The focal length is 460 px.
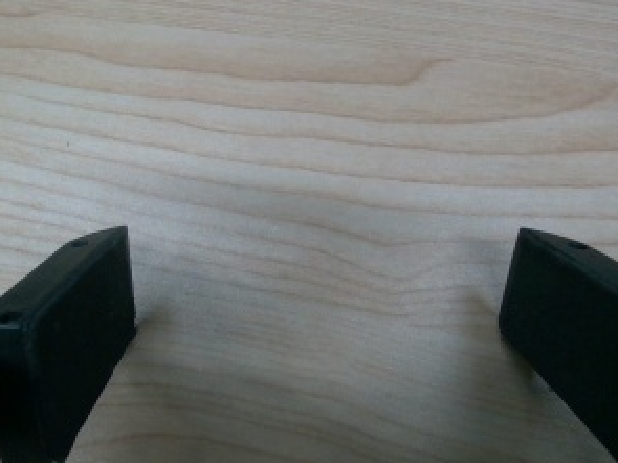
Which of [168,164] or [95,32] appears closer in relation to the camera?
[168,164]

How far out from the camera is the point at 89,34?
142 millimetres

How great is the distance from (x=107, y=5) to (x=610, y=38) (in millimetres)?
163

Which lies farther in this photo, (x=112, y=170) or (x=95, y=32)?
(x=95, y=32)

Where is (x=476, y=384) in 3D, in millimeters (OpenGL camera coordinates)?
(35, -32, -98)

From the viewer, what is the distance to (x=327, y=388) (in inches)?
3.76

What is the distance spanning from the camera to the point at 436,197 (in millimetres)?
119

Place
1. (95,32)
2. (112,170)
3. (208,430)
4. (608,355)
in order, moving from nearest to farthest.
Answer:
(608,355)
(208,430)
(112,170)
(95,32)

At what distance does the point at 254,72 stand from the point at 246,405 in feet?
0.312

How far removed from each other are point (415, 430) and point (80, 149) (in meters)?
0.108

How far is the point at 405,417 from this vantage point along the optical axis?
0.094 metres

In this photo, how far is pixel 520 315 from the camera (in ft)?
0.286

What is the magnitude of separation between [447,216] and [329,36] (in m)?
0.071

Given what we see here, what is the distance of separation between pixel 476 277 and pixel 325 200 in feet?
0.131

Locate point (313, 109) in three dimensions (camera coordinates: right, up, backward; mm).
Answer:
(1, 35, -131)

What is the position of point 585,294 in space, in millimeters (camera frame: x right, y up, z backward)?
(42, -10, -73)

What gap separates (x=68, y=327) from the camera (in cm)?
6.4

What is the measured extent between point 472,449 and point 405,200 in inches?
2.27

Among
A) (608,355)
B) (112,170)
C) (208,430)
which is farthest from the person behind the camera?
(112,170)

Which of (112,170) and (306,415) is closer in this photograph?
(306,415)

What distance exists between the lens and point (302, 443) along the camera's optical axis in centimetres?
9.0

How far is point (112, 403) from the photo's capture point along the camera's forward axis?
9.1cm

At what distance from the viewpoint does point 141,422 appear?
3.55 inches
